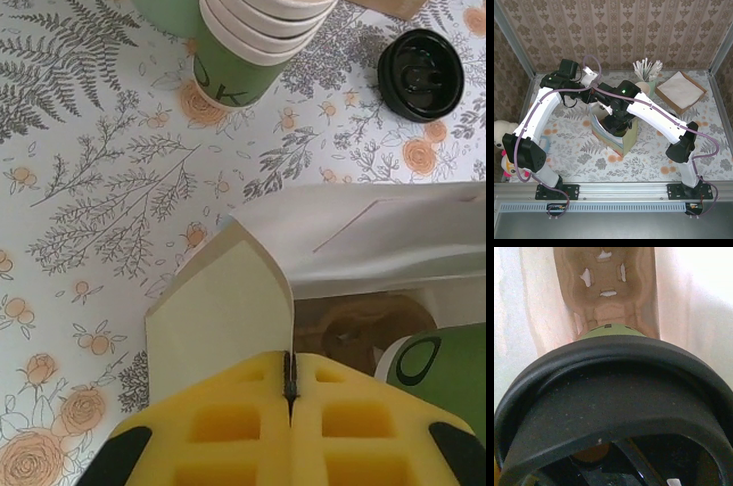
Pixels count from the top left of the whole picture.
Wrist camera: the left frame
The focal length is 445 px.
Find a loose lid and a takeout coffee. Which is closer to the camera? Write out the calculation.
Loose lid: pixel (420, 74), depth ≈ 44.9 cm
Takeout coffee: pixel (466, 378), depth ≈ 16.9 cm
Comparison: 16.9 < 44.9
Answer: takeout coffee
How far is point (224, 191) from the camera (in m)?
0.371
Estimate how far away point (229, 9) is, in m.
0.267
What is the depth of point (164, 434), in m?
0.062
